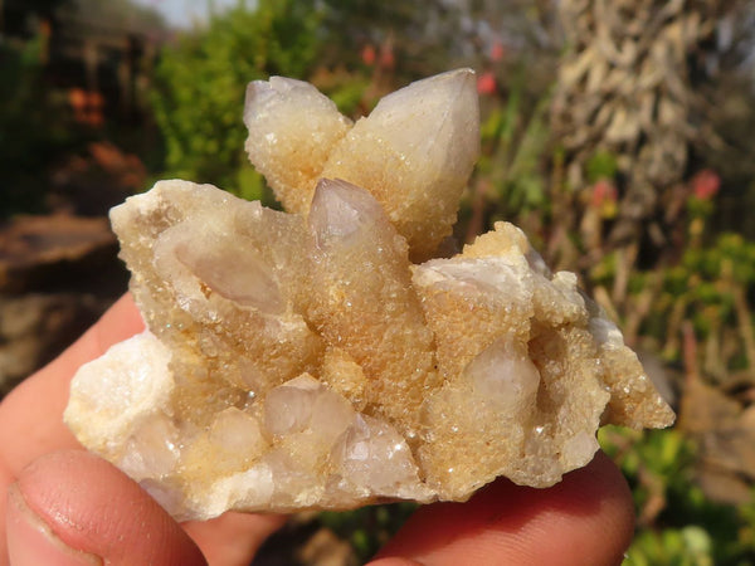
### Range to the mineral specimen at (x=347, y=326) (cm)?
11.1

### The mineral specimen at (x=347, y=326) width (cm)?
5.6

